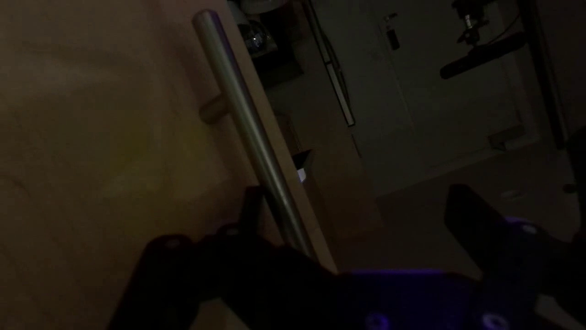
Is the point at [341, 53] more remote from the camera than the point at [334, 173]? Answer yes or no.
Yes.

In this photo, does the point at [438, 84] lie less than 500 centimetres from the point the shot was taken from? Answer yes or no.
Yes.

Which is the more faraway one, the point at [516, 167] or the point at [296, 142]?
The point at [516, 167].

Depth estimate for the point at [407, 205], please. Don't use digits.
Two hundred eighty-six centimetres.

Camera-to-point at [327, 204] range? Don't use digits.
Two hundred fifty-eight centimetres.

